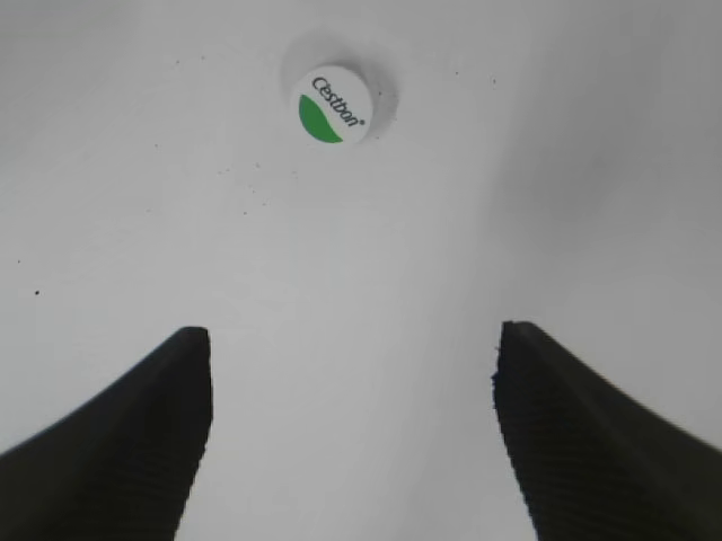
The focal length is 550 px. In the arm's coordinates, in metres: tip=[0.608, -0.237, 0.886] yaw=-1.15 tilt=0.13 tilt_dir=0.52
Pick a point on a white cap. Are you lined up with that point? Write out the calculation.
White cap: pixel (332, 106)
Where the gripper would land: (357, 237)
Error right in the picture ≈ -0.008 m
Error up in the picture ≈ 0.052 m
Picture right, in the arm's axes = (cos(yaw), sin(yaw)) = (cos(-1.15), sin(-1.15)) = (0.408, -0.913)
Picture up, in the arm's axes = (-sin(yaw), cos(yaw)) = (0.913, 0.408)
Move = error right × picture right + error up × picture up = -0.008 × (0.408, -0.913) + 0.052 × (0.913, 0.408) = (0.044, 0.029) m
Goal = tip + move = (0.608, -0.237) + (0.044, 0.029) = (0.652, -0.208) m
Length of the move = √(0.044² + 0.029²) = 0.053 m
Lined up (within 0.02 m)? 0.053 ≥ 0.02, so no
